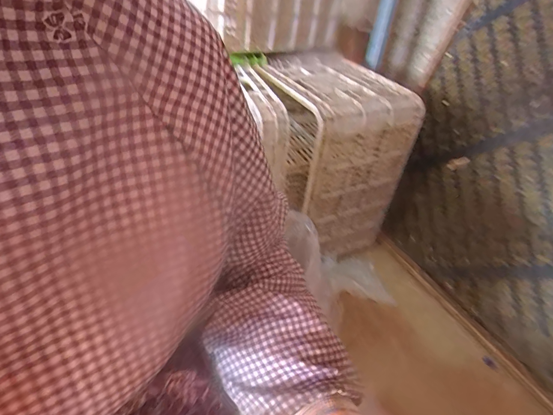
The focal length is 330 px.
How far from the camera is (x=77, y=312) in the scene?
16.1 cm

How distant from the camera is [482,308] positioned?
81.5 centimetres

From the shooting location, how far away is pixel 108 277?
0.168 metres

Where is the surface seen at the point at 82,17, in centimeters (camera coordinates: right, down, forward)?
(-7.6, -7.4, 12.7)

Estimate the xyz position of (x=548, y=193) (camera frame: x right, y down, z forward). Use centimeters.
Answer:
(58.2, -3.0, 69.4)

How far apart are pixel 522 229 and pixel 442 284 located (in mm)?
242

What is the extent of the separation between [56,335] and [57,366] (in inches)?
0.65

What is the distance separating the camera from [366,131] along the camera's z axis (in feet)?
2.307

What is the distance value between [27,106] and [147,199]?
0.064 metres

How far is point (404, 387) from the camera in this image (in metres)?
0.745

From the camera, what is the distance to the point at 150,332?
0.191 meters

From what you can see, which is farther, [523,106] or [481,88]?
[481,88]

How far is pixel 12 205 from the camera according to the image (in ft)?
0.387

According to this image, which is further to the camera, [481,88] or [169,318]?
[481,88]

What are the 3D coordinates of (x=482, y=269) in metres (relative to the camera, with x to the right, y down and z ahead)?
(0.524, 0.156, 0.827)

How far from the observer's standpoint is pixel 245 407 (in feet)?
0.850

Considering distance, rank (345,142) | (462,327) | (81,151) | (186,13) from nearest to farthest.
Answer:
(81,151)
(186,13)
(345,142)
(462,327)

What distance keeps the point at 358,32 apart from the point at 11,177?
1.734 m

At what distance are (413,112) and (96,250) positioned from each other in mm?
758

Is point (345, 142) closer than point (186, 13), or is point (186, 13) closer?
point (186, 13)

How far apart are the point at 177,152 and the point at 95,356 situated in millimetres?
116

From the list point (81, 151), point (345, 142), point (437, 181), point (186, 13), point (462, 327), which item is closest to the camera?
point (81, 151)

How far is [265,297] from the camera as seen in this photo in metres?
0.289
